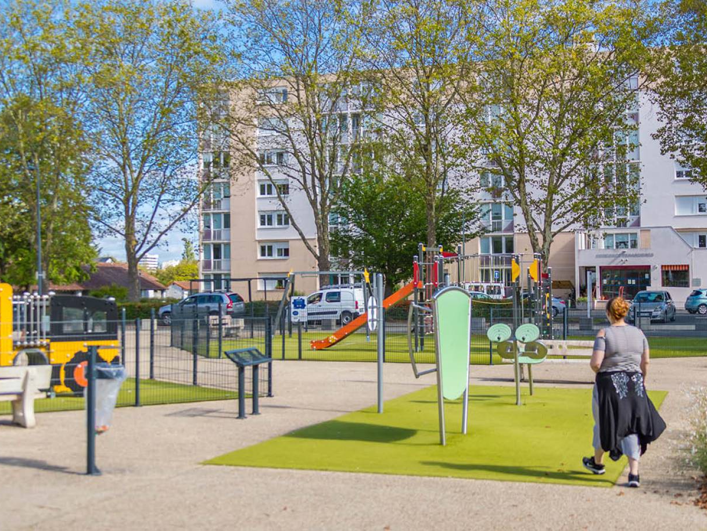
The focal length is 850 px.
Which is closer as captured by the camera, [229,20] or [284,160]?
[229,20]

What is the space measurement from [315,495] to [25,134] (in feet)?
127

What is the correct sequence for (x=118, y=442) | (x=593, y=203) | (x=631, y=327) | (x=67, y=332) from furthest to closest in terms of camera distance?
(x=593, y=203), (x=67, y=332), (x=118, y=442), (x=631, y=327)

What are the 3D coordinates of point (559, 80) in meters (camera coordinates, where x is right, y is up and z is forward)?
(7.70, 6.92, 31.84)

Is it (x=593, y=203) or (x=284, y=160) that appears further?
(x=284, y=160)

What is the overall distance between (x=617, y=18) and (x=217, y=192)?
25.0 m

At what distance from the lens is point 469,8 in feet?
102

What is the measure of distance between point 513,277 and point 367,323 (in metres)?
4.26

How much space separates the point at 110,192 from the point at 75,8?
8785mm

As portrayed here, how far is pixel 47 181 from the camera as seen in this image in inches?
1714

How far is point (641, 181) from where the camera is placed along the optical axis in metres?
59.8

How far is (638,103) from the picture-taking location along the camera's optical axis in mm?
33755

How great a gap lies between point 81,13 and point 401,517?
38327 mm

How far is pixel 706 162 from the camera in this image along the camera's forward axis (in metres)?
33.4

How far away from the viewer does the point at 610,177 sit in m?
35.1

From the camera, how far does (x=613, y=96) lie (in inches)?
1284

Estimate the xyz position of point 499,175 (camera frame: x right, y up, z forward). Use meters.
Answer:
(6.79, 4.16, 39.63)

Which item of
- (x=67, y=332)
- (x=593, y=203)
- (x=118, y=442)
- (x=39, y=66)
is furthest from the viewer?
(x=39, y=66)

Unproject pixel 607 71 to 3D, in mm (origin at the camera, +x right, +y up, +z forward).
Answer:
(9519, 7254, 31852)

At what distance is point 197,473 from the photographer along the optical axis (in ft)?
27.0

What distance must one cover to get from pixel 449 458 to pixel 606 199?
2697 cm

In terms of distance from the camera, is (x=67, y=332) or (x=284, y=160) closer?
(x=67, y=332)

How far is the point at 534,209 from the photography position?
121 feet
